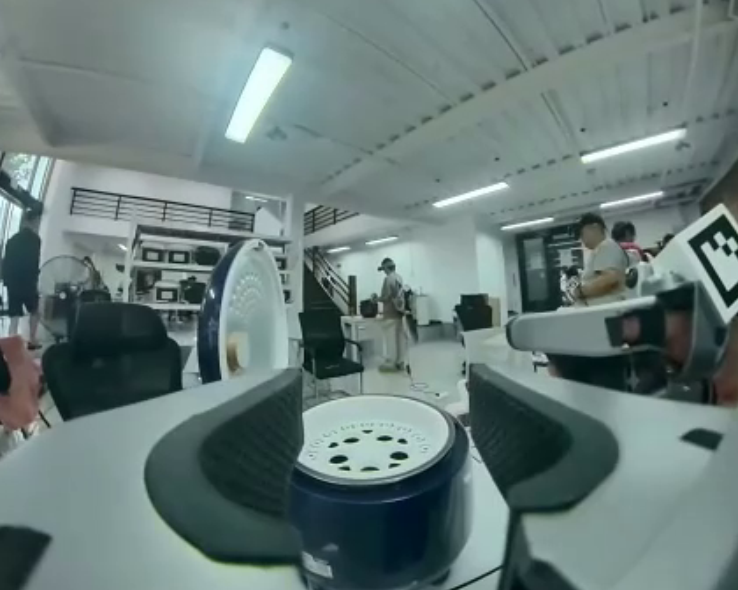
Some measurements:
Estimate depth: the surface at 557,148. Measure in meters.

Approx. 2.555 m.

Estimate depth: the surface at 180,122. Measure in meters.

Approx. 2.015 m.

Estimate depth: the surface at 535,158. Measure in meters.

Approx. 2.897 m.

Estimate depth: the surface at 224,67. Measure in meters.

Approx. 1.299 m.

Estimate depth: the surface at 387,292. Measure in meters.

Approx. 3.759 m.

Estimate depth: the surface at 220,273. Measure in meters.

Approx. 0.254 m.

